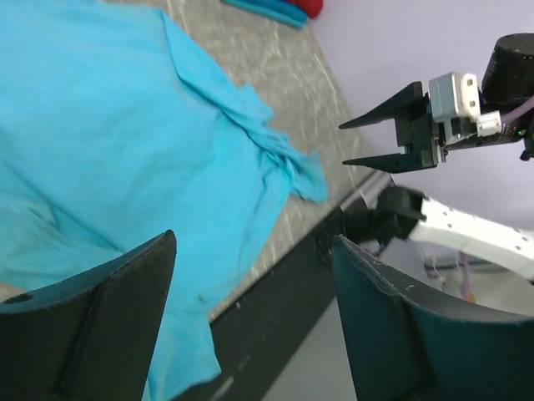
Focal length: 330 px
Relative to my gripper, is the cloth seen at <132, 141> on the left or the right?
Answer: left
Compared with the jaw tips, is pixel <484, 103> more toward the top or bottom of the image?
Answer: top
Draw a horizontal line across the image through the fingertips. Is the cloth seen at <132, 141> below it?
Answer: no
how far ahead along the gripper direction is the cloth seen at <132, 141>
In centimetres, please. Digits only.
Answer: 22.0
